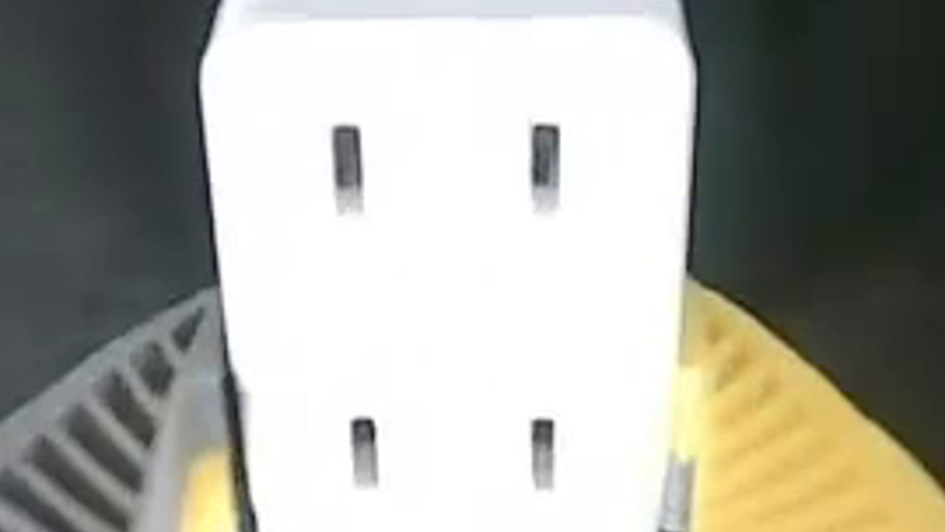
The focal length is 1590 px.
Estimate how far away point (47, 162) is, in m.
0.151
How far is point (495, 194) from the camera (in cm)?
11.1
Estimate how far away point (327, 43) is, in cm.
10.7
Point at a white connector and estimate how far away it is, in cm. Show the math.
Position in the image: (446, 110)
Edges: (221, 289), (679, 283)
Size in pixels = sqrt((679 - 221)**2 + (289 - 283)**2) = 458 px
Actual size ~ 3.3 cm
Depth = focal length * actual size / size in pixels = 1590 * 3.3 / 458 = 11.5 cm
